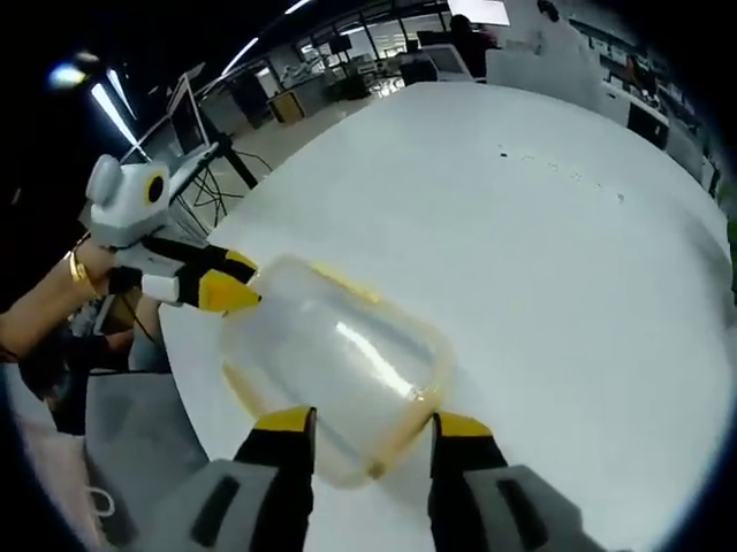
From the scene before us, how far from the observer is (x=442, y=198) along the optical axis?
11.07 inches

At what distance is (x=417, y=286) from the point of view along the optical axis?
0.230m

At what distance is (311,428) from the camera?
0.092 meters

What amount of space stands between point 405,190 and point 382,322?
196 millimetres

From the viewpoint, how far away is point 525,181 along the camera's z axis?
0.257 meters

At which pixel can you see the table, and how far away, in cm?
[553, 265], 19.2 cm

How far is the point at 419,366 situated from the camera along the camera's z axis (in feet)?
0.631

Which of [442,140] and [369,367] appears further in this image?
[442,140]

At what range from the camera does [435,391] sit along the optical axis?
177 millimetres

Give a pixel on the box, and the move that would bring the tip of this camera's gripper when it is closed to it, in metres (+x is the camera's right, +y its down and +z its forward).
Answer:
(334, 368), offset (-0.045, 0.012, 0.087)

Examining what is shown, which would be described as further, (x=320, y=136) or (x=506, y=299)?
(x=320, y=136)

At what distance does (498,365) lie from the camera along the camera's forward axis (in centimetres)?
17.1

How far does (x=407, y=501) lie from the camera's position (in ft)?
0.448

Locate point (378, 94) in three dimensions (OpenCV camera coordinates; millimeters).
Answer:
(123, -3331, 2984)

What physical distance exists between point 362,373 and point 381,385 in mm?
21

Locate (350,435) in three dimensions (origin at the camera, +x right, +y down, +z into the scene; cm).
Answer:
(-1.7, 11.7, 17.9)

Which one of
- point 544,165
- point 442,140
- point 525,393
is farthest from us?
point 442,140

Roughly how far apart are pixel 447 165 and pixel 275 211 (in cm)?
30.4

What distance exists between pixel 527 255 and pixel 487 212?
75mm
